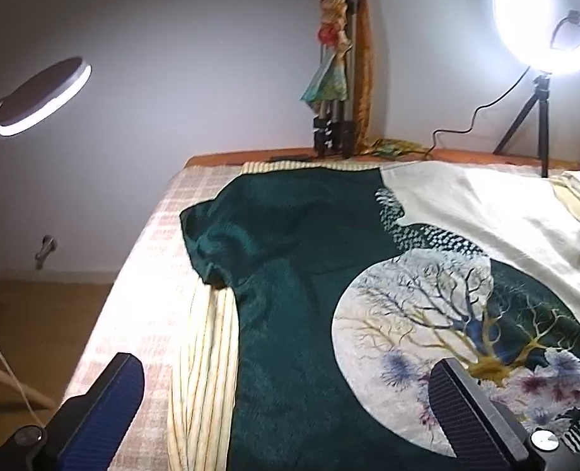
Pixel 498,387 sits 0.29 m from the camera.
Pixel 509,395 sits 0.28 m from the camera.
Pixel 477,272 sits 0.41 m from the camera.
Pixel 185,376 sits 0.32 m from the camera.
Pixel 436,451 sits 0.25 m from the camera.
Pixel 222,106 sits 0.70 m from the camera.
